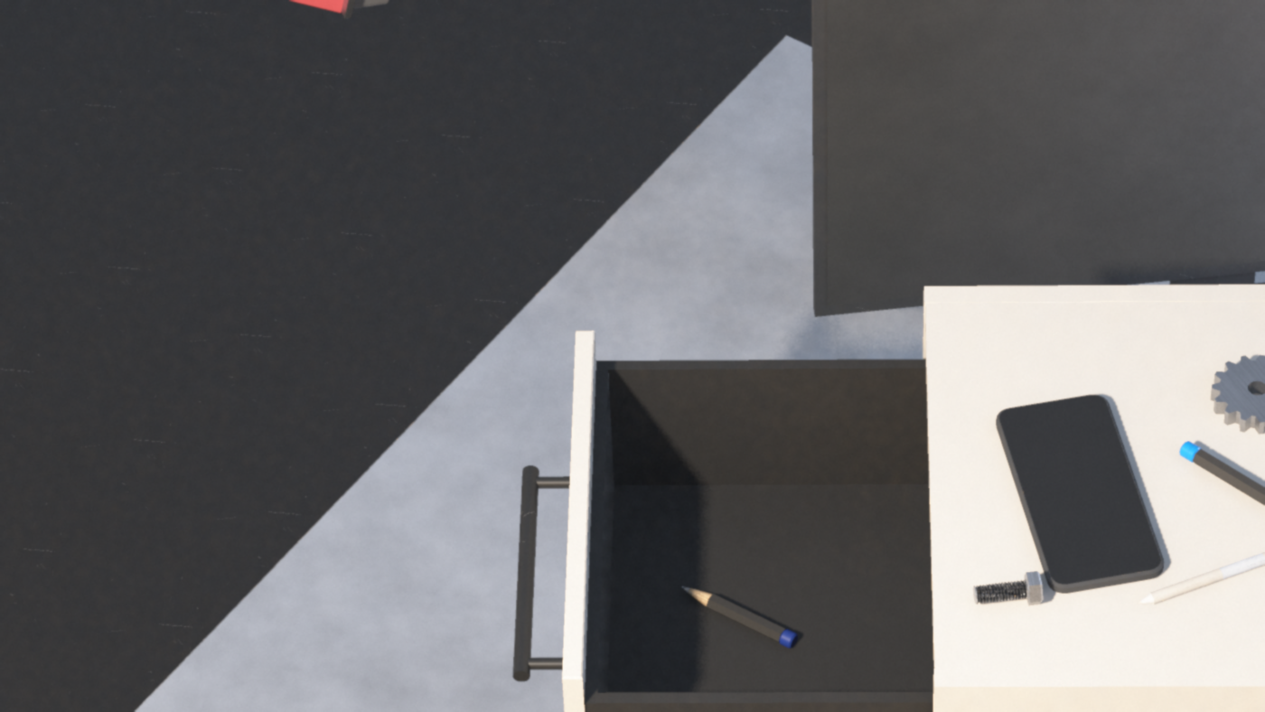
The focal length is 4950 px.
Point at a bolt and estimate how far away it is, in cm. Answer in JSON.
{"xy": [1011, 590], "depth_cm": 296.9}
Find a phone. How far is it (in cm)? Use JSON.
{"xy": [1079, 493], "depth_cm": 302.6}
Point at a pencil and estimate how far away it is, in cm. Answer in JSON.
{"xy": [745, 617], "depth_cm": 316.8}
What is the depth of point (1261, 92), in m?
3.326
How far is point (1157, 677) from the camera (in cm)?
293.7
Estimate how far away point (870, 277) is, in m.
3.417
